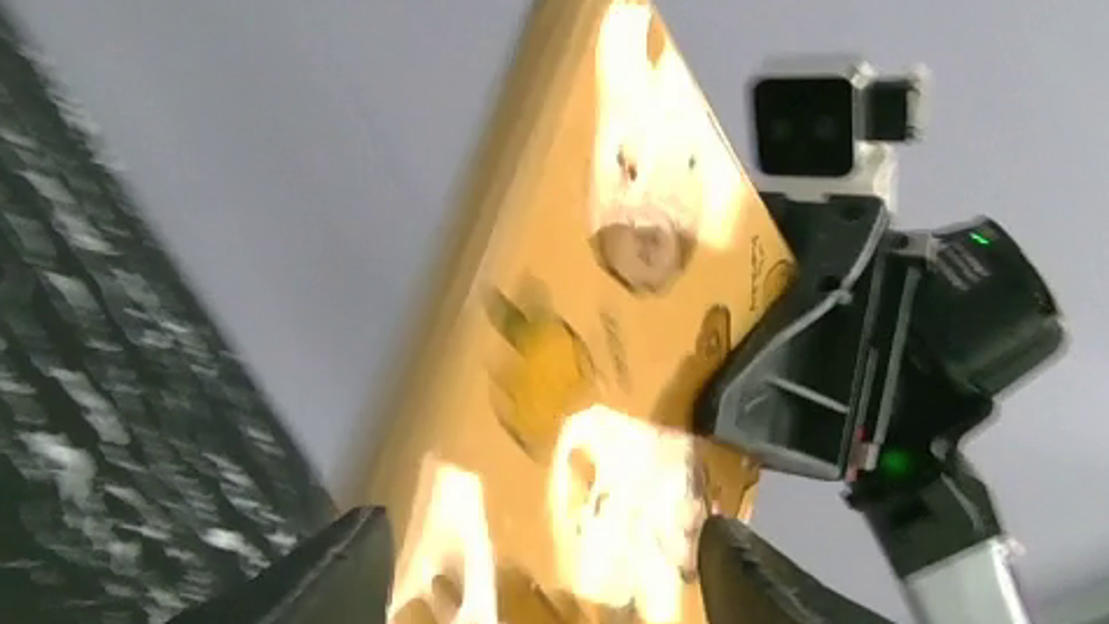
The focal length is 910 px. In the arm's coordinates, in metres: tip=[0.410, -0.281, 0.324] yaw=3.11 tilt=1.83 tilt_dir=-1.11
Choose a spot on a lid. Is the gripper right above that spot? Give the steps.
Lid: at (577, 431)
Going straight down, the gripper lands: below the picture
Error right in the picture ≈ 0.007 m
Error up in the picture ≈ 0.063 m
Picture right, in the arm's axes = (cos(yaw), sin(yaw)) = (cos(3.11), sin(3.11)) = (-1.000, 0.032)
Picture up, in the arm's axes = (-sin(yaw), cos(yaw)) = (-0.032, -1.000)
Move = error right × picture right + error up × picture up = 0.007 × (-1.000, 0.032) + 0.063 × (-0.032, -1.000) = (-0.009, -0.063) m
Goal = tip + move = (0.410, -0.281) + (-0.009, -0.063) = (0.401, -0.344) m
Length of the move = √((-0.009)² + (-0.063)²) = 0.064 m
Lined up (within 0.02 m)? 0.064 ≥ 0.02, so no
